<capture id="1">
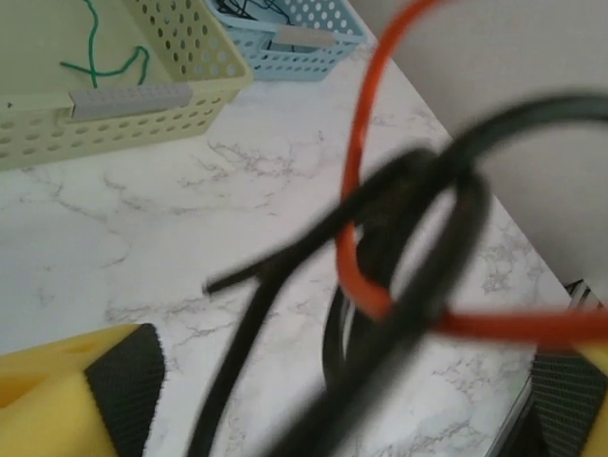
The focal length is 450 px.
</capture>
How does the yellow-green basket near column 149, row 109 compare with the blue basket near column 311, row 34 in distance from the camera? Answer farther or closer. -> Closer.
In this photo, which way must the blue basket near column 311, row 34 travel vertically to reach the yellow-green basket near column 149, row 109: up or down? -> Down.
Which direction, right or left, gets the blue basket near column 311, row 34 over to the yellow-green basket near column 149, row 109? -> Left.
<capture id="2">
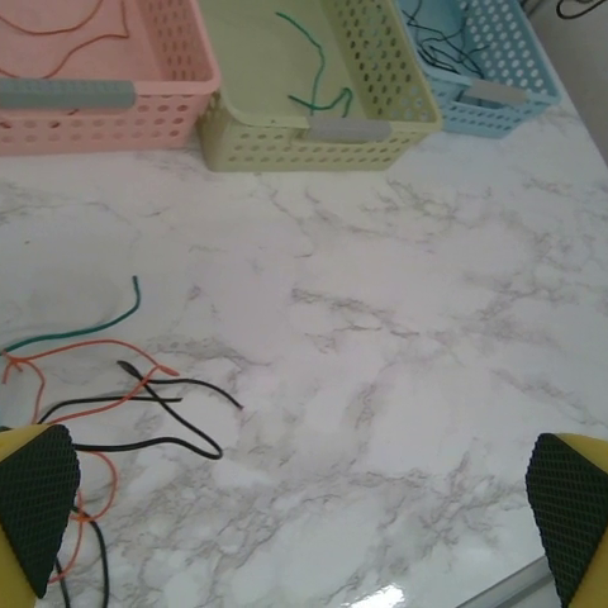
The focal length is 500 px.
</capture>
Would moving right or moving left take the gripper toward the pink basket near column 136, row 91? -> Left.
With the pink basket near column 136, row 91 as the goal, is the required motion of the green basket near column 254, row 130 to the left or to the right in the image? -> Left.
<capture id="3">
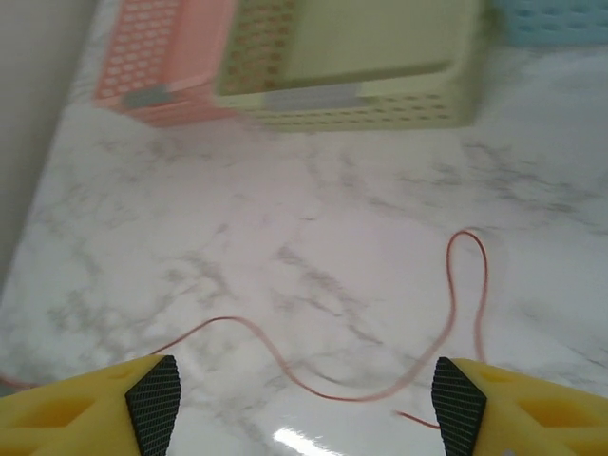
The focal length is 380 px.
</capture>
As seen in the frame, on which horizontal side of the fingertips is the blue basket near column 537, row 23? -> Right.
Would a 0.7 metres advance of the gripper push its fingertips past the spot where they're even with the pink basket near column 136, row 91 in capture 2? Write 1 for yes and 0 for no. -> 1
